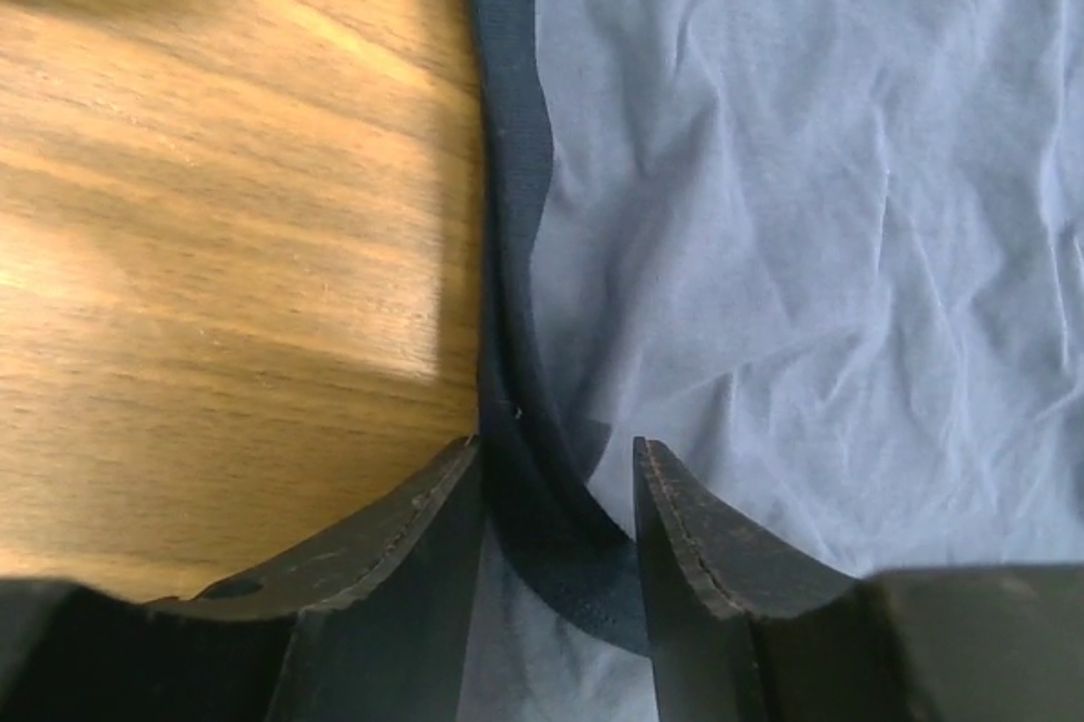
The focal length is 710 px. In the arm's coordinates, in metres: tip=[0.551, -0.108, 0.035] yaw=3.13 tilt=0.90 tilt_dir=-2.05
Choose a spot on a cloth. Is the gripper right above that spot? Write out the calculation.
Cloth: pixel (839, 250)
Where the gripper would land: (552, 448)
Offset right in the image: about 0.086 m
Offset up in the image: about 0.044 m
Image right, in the arm's axes = (cos(yaw), sin(yaw)) = (cos(3.13), sin(3.13)) = (-1.000, 0.012)
Image up, in the arm's axes = (-sin(yaw), cos(yaw)) = (-0.012, -1.000)
Move = offset right * image right + offset up * image up = 0.086 * (-1.000, 0.012) + 0.044 * (-0.012, -1.000) = (-0.087, -0.043) m
Target = tip + move = (0.551, -0.108) + (-0.087, -0.043) = (0.464, -0.151) m
Length of the move = sqrt((-0.087)^2 + (-0.043)^2) = 0.097 m
Lined up (within 0.02 m)? 0.097 >= 0.02, so no
